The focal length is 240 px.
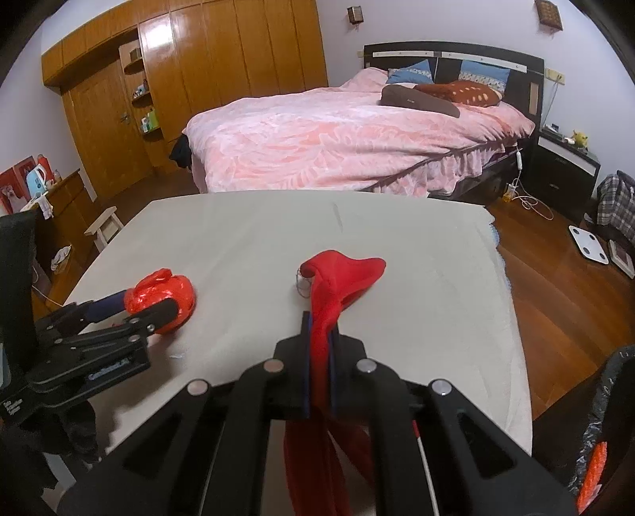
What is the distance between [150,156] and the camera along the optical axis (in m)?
2.325

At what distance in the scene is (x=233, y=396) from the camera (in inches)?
2.55

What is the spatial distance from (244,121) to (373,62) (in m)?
2.366

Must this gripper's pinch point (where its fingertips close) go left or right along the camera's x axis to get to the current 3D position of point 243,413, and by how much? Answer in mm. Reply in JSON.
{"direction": "left", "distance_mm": 23}

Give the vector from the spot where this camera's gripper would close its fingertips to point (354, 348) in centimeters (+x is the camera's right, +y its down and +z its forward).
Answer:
(1.4, -0.1, -3.6)

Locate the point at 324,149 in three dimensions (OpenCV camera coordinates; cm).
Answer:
(1.5, -25.6, 51.8)

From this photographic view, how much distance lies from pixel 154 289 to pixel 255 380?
15.2 centimetres

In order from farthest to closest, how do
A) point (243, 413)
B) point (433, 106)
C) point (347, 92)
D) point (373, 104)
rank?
point (347, 92) → point (373, 104) → point (433, 106) → point (243, 413)

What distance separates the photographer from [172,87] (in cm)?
183.6

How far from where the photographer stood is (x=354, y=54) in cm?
213.0

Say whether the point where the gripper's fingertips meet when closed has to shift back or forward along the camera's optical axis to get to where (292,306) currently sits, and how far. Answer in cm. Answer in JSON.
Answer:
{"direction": "forward", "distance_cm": 6.0}

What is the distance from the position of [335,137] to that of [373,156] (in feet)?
0.339

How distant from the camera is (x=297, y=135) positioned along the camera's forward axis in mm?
520

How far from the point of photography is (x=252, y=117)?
23.47 inches

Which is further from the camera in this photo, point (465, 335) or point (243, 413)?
point (465, 335)

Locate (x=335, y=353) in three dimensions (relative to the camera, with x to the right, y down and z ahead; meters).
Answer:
(0.007, 0.036, 0.090)

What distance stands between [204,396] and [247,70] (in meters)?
3.262

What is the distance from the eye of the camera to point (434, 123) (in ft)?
2.075

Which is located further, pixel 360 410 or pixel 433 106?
pixel 433 106

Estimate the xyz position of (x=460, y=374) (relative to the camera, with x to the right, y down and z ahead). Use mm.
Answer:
(94, 75, 127)

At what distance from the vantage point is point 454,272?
7.52 inches

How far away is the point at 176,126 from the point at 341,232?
295.1cm

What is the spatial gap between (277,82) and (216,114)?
6.369ft

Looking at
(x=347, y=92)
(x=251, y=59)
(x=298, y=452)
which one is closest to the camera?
(x=298, y=452)

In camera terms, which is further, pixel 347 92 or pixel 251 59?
pixel 251 59

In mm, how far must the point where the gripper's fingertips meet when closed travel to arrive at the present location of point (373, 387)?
61

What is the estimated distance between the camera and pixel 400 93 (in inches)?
30.19
